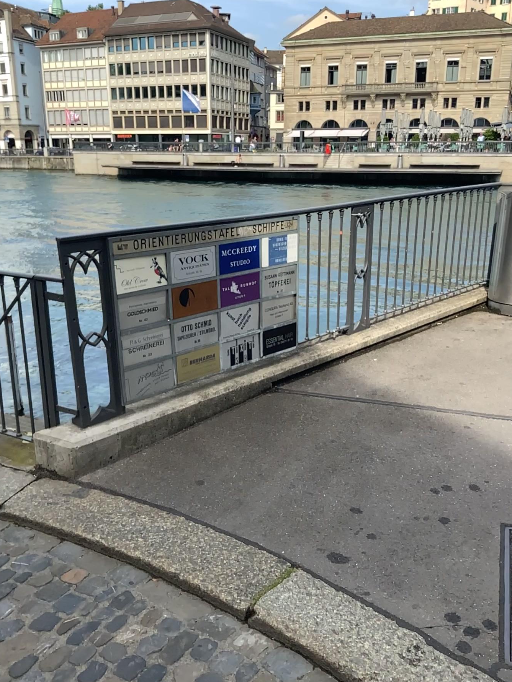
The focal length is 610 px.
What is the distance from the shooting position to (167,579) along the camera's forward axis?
95.5 inches

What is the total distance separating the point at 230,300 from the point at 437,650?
2.29 meters

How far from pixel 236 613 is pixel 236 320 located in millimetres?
1952

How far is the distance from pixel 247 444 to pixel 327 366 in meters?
1.24

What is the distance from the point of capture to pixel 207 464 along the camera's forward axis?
3155 mm

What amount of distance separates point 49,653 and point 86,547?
0.60 metres

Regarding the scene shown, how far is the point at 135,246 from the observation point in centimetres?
322

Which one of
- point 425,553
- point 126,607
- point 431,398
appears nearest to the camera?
point 126,607

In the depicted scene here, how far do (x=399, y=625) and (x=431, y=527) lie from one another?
595 millimetres

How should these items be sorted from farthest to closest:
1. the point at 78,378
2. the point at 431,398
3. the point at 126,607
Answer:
the point at 431,398, the point at 78,378, the point at 126,607

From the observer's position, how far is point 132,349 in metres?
3.36

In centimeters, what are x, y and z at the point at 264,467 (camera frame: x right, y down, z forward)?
(4, 64, 311)

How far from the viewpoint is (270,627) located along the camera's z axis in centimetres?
214

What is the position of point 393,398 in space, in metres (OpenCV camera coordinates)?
(0.86, 0.36, 3.83)

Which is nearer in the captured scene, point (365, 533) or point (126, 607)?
point (126, 607)

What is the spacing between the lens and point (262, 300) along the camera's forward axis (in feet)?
13.0

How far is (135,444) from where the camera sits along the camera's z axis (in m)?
3.36

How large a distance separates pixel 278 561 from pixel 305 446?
0.92 meters

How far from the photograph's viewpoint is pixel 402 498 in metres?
2.81

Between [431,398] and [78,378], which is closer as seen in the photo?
[78,378]

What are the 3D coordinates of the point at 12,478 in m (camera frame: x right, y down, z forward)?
(-1.25, 0.71, 3.15)

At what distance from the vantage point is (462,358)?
4449 millimetres
